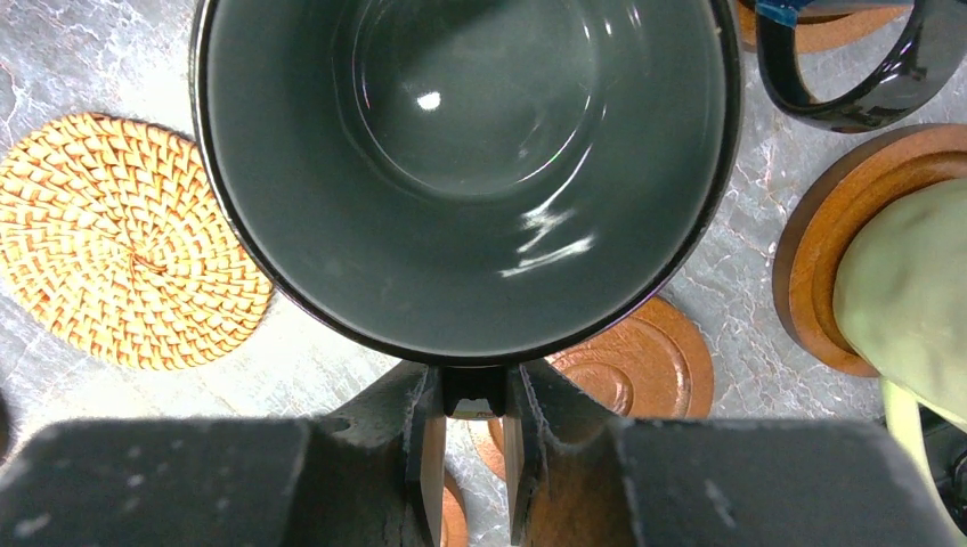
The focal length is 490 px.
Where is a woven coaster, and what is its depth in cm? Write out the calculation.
Position in the image: (132, 272)
Edge pixels: (50, 122), (184, 366)
Apparent span = sqrt((184 - 50)^2 + (366 - 122)^2) = 278 px
True span: about 9.8 cm
Depth = focal length * true span / apparent span = 490 * 9.8 / 278 = 17.3 cm
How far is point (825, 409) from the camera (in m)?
0.24
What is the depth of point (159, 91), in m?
0.17
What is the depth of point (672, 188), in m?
0.10
